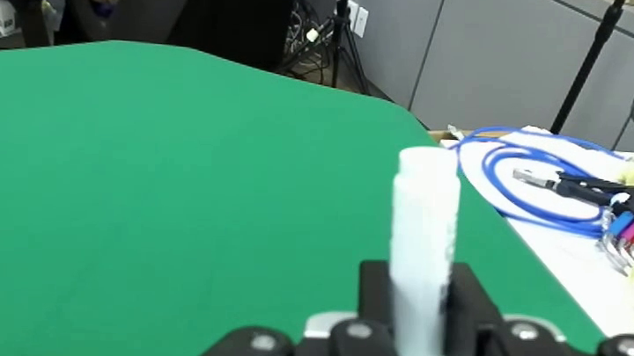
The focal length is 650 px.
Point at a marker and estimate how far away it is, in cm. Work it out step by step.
Location: (423, 228)
Opposite edges: (390, 275), (449, 280)
Size in pixels = sqrt((449 - 390)^2 + (280 - 275)^2) = 59 px
Physical size ≈ 1.4 cm
Depth = focal length * physical size / size in pixels = 650 * 1.4 / 59 = 15.4 cm
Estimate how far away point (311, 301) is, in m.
0.524
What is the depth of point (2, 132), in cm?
64.2
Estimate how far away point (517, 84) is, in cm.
212.9
